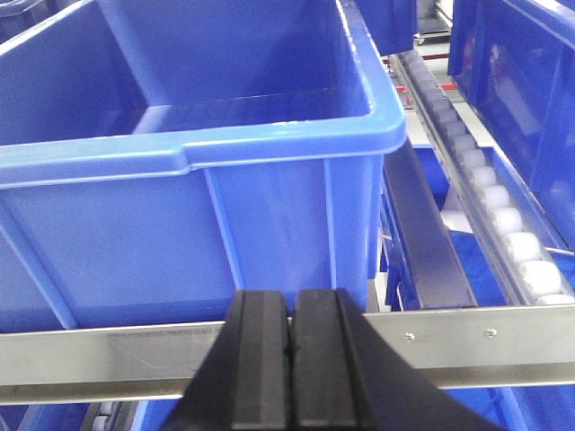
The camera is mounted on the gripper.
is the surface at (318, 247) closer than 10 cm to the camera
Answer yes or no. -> no
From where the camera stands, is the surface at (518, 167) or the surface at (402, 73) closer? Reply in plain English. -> The surface at (518, 167) is closer to the camera.
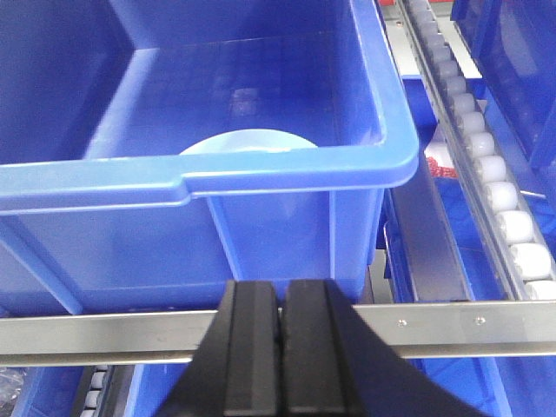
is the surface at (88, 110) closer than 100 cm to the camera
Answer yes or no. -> yes
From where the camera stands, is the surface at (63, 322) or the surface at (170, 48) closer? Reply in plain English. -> The surface at (63, 322) is closer to the camera.
